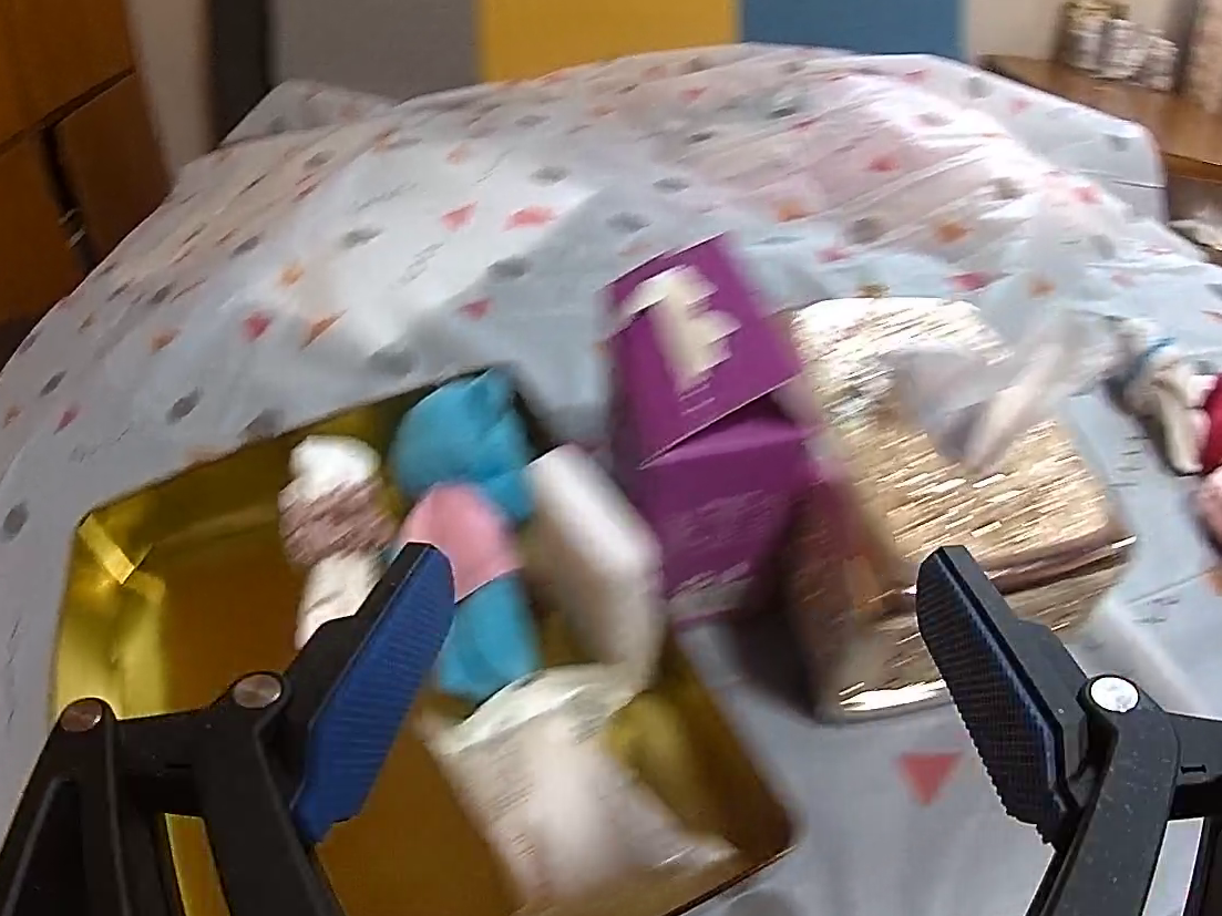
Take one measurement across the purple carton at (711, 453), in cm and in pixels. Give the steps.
Actual size ≈ 15.5 cm
Edge pixels: (681, 250), (735, 609)
Size in pixels = √((735 - 681)² + (609 - 250)²) = 363 px
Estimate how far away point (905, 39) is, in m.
0.929
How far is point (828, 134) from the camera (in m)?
0.687
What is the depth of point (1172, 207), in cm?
93.2
